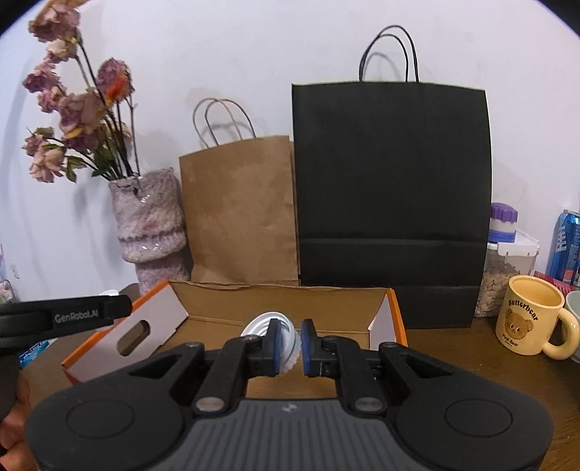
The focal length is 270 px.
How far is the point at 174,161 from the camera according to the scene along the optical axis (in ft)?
1.509

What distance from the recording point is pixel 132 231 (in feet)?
1.259

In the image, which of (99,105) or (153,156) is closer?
(99,105)

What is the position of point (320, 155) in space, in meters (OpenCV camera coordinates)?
(0.035, -0.127, 0.303)

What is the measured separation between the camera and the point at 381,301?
322 mm

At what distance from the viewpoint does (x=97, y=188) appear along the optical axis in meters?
0.531

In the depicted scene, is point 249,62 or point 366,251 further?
point 249,62

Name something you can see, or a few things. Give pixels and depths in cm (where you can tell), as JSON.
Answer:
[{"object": "yellow bear mug", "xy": [525, 319]}, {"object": "black paper bag", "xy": [392, 188], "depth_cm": 29.6}, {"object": "blue can", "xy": [565, 246]}, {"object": "seed jar", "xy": [504, 268], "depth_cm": 29.4}]

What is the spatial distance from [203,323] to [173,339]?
0.186 feet

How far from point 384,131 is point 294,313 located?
25.9 cm

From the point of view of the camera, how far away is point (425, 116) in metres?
0.253

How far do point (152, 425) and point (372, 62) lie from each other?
474 millimetres

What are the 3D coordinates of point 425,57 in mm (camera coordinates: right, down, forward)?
(216, -328, 297)

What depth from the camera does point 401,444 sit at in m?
0.041

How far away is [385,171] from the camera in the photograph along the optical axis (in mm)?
291

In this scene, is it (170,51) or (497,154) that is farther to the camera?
(170,51)

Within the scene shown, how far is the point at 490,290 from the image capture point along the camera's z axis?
313 mm

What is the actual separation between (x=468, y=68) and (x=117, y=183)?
0.608m
